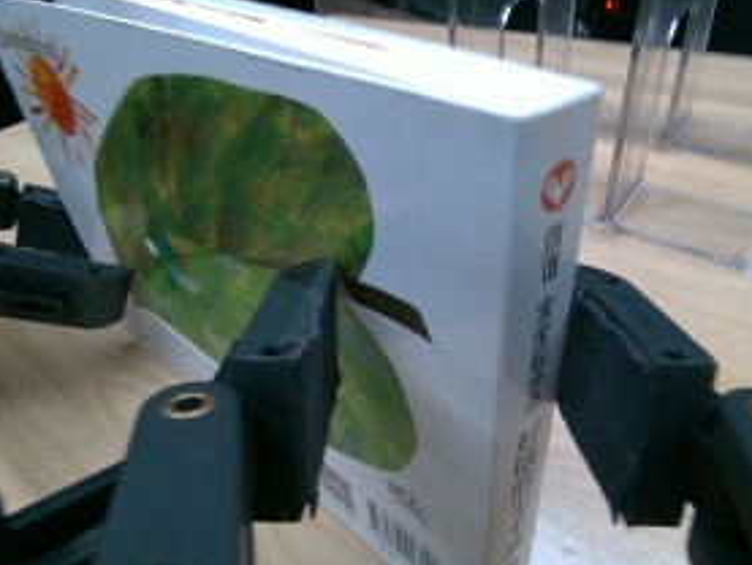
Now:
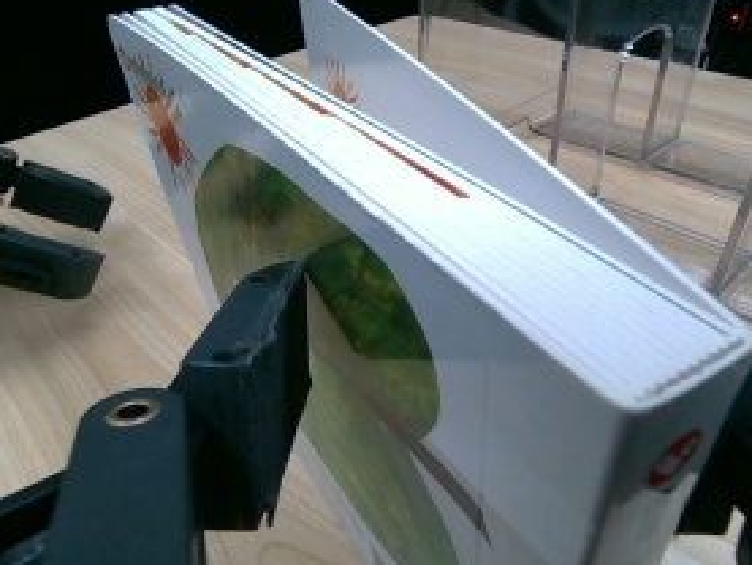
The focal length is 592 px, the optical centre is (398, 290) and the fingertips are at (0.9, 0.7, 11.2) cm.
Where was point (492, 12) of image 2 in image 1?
[384, 5]
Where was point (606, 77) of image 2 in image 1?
[492, 47]
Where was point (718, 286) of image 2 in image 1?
[609, 213]
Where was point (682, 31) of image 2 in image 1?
out of view
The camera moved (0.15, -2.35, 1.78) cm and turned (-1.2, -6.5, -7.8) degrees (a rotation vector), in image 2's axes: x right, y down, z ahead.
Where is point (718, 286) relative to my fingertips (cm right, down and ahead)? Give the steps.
Match in image 1: (609, 213)
Lens distortion: small
With the camera's turn undone = (609, 213) rotated by (1.2, 6.5, 7.8) degrees = (699, 232)
Shift in y = 232 - 286 = -54 px
Pixels from centre = 232 - 290 = -58 px
Depth = (focal length * move down - pixels from centre * move ahead) / shift = (592 * (-2.35) - (-58) * 1.78) / (-54) = (-1391.2 - (-103.24)) / (-54) = -1287.96 / (-54) = 23.9 cm
Right of the camera = (x - centre x) * depth / focal length = (718 - 398) * 23.9 / 592 = 12.9 cm
Down from the camera = (y - centre y) * depth / focal length = (286 - 290) * 23.9 / 592 = -0.2 cm
Offset = (right, down, depth) - fingertips = (12.9, -0.2, 23.9) - (0.9, 0.7, 11.2) = (12.0, -0.9, 12.7) cm
Between the fingers? no
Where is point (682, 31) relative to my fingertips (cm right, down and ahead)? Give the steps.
Match in image 1: out of view, so can't triangulate
Depth by eye ~ 29.7 cm
Right of the camera ~ 14.4 cm
Down from the camera ~ -13.1 cm
Offset = (right, down, depth) - fingertips = (14.4, -13.1, 29.7) - (0.9, 0.7, 11.2) = (13.5, -13.8, 18.5) cm
Between the fingers? no
